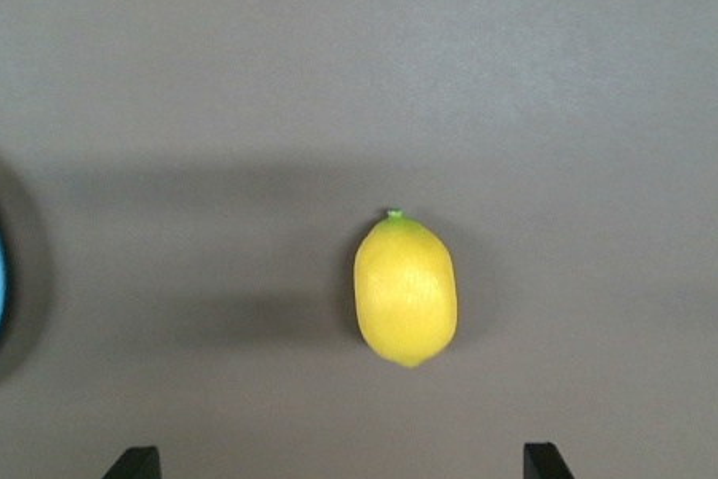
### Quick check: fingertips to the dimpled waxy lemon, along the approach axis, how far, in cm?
17.4

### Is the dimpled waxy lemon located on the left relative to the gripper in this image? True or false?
False

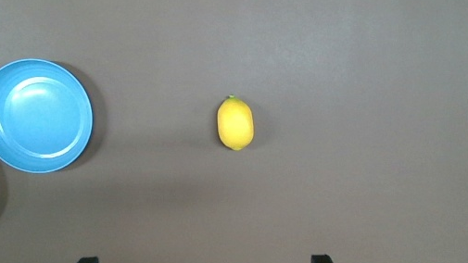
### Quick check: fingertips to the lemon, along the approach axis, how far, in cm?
42.2

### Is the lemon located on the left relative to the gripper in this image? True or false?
False

